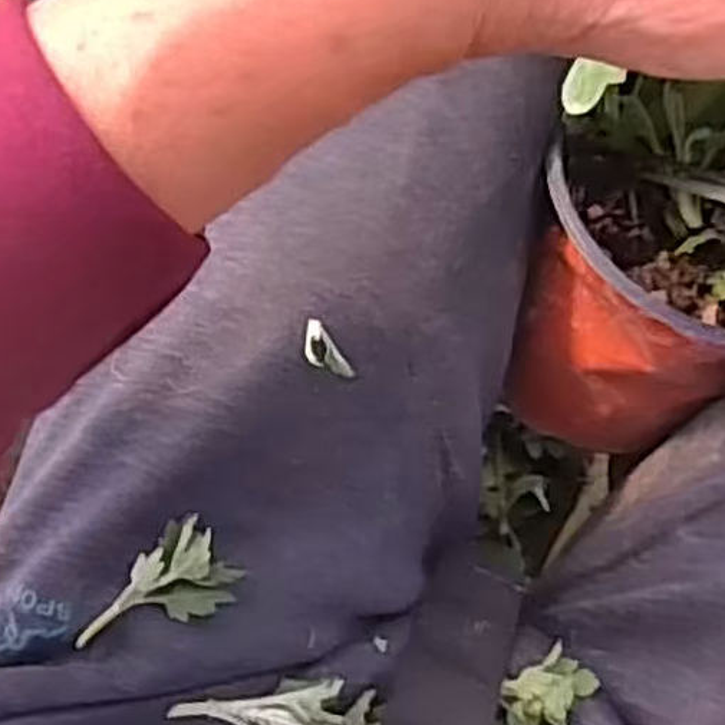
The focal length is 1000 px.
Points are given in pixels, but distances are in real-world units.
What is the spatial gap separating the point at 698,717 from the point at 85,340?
0.234 metres

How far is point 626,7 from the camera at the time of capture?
0.159 metres

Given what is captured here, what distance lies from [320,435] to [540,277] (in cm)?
10.2

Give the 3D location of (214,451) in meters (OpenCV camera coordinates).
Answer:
(-0.045, 0.026, 0.299)

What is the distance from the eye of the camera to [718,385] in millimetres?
354

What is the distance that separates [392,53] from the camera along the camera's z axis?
16.1 centimetres

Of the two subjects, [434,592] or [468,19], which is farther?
[434,592]

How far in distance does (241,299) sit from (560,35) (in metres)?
0.152

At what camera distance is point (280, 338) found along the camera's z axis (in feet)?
0.965

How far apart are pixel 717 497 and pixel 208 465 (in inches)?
6.58

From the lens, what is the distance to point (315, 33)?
0.154 m

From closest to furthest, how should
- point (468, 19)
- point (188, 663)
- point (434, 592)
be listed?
point (468, 19), point (188, 663), point (434, 592)

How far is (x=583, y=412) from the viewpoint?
14.81 inches

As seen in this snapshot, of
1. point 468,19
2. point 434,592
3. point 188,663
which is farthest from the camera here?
point 434,592

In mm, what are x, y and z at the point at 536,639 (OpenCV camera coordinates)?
(57, 93, 353)

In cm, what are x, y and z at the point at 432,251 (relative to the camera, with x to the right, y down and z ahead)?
(2.0, -3.3, 30.2)

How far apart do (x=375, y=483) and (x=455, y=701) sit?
0.070 m

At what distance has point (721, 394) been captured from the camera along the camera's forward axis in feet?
1.167

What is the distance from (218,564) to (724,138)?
21.4 cm

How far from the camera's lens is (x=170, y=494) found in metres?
0.301

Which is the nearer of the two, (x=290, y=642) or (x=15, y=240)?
(x=15, y=240)

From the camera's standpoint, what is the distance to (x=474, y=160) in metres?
0.299

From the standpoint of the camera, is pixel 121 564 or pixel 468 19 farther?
pixel 121 564
